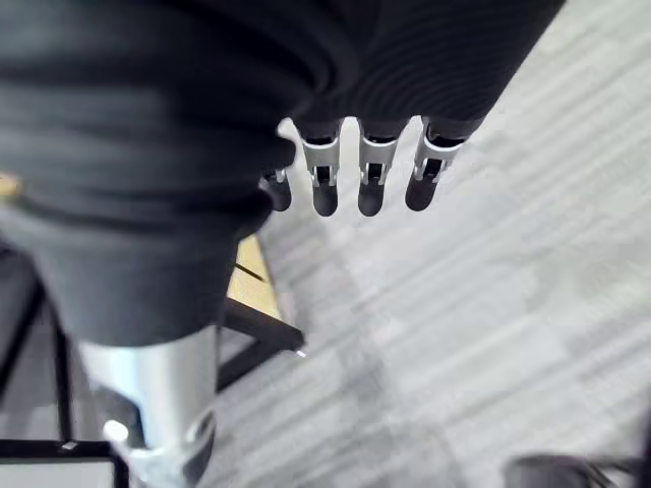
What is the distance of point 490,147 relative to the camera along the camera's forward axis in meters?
0.693

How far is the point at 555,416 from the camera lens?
487mm

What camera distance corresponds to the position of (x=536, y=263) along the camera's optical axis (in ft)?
1.849

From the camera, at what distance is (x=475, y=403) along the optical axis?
1.759 feet

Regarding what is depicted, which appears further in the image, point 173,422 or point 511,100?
point 511,100

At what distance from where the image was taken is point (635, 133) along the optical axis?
570 mm

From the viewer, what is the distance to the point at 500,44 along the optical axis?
6.1 cm

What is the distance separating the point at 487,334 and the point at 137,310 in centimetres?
62.9

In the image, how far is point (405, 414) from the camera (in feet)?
1.892

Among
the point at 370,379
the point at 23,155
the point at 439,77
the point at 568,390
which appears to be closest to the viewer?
the point at 23,155

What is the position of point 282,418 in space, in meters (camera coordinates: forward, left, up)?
(0.672, 0.077, -0.355)

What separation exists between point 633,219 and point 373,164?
64.4cm

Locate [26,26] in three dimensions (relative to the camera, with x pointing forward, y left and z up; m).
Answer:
(0.036, 0.036, 0.028)

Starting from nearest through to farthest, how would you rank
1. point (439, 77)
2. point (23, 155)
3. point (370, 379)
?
point (23, 155)
point (439, 77)
point (370, 379)

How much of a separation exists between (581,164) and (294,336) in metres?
0.679

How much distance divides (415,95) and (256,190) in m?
0.044

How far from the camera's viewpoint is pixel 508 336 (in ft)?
1.817

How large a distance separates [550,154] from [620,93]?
192 millimetres

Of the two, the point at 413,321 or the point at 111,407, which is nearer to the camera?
the point at 111,407

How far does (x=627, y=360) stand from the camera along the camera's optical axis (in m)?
0.459

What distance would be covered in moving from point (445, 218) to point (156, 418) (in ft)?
2.277

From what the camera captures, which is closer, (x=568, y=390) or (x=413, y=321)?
(x=568, y=390)

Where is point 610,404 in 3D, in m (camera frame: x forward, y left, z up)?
(0.464, -0.452, -0.228)
